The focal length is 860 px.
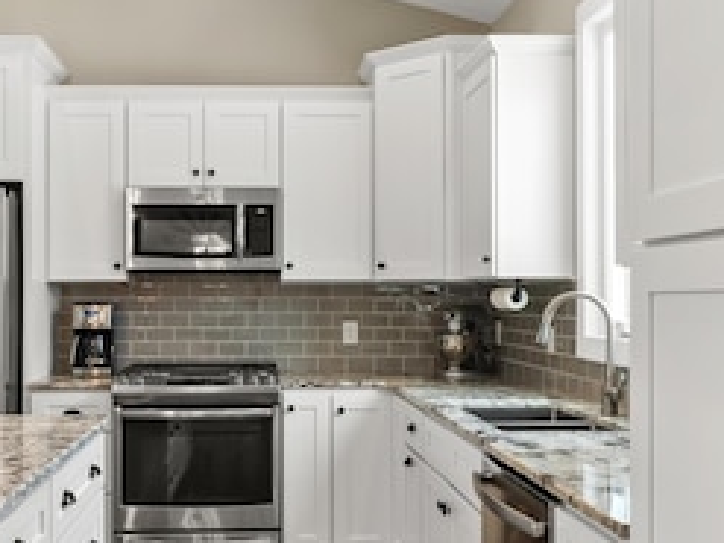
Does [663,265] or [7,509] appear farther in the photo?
[7,509]

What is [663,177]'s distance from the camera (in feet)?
4.29

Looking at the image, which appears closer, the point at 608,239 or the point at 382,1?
the point at 608,239

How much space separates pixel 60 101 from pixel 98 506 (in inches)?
88.3

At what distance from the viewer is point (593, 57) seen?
10.7 feet

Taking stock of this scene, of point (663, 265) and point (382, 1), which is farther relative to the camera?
point (382, 1)

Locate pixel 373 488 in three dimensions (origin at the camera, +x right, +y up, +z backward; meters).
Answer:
(0.04, -0.99, -3.88)

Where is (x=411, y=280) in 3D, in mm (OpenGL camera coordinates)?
(214, -44, -4011)

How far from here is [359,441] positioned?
12.8 feet

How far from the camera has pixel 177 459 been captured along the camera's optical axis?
372 centimetres

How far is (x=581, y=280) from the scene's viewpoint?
3.32 meters

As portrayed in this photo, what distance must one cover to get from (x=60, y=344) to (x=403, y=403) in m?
1.84

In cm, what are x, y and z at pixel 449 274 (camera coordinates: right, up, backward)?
(37, -2, -382)

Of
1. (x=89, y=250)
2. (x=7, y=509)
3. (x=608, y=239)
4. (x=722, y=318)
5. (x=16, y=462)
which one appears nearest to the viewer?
(x=722, y=318)

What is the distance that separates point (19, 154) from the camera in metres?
3.77

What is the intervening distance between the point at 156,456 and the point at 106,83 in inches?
78.3

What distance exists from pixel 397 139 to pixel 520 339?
1082 mm

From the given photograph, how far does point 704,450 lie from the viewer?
116 cm

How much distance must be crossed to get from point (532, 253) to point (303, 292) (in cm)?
144

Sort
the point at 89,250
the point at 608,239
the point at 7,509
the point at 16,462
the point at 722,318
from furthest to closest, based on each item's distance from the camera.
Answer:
the point at 89,250 → the point at 608,239 → the point at 16,462 → the point at 7,509 → the point at 722,318

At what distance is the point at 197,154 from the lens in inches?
162

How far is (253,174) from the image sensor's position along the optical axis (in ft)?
13.5

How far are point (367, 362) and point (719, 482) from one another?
340 cm
